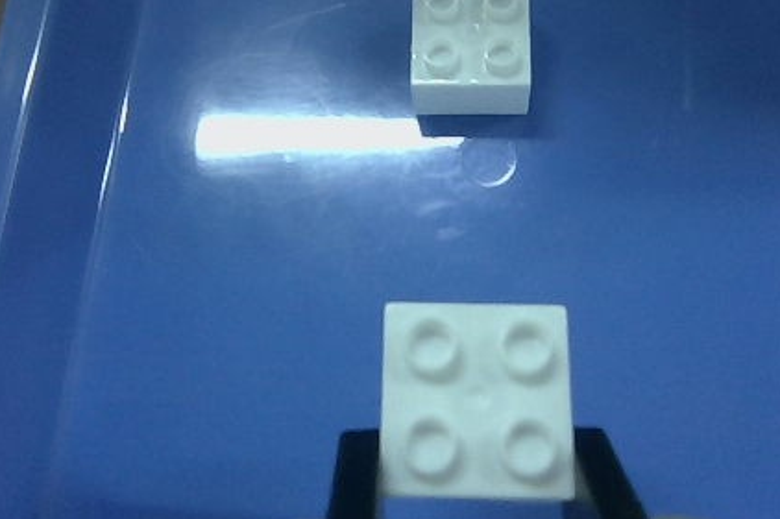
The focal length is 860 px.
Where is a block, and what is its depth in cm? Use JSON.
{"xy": [475, 418], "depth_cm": 14.1}
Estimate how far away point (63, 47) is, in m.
0.24
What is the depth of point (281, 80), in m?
0.25
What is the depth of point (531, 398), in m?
0.14
